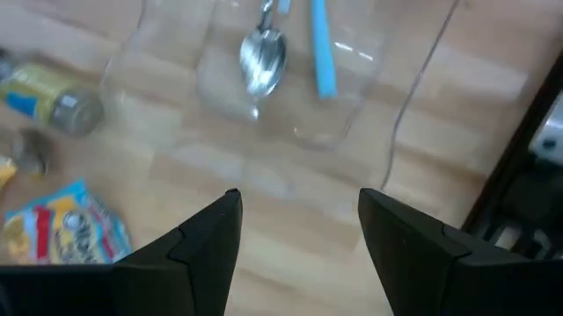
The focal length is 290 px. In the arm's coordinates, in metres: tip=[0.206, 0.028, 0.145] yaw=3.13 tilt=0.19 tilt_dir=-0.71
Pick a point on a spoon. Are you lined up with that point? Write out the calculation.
Spoon: at (262, 61)
Going straight down, the gripper lands at: (316, 136)
Error right in the picture: about -0.047 m
Error up in the picture: about 0.064 m
Picture right, in the arm's axes = (cos(yaw), sin(yaw)) = (cos(3.13), sin(3.13)) = (-1.000, 0.012)
Picture up, in the arm's axes = (-sin(yaw), cos(yaw)) = (-0.012, -1.000)
Move = error right * picture right + error up * picture up = -0.047 * (-1.000, 0.012) + 0.064 * (-0.012, -1.000) = (0.046, -0.065) m
Target = tip + move = (0.206, 0.028) + (0.046, -0.065) = (0.252, -0.037) m
Distance to move = sqrt(0.046^2 + (-0.065)^2) = 0.080 m
Lined up (within 0.02 m)? 0.080 >= 0.02, so no
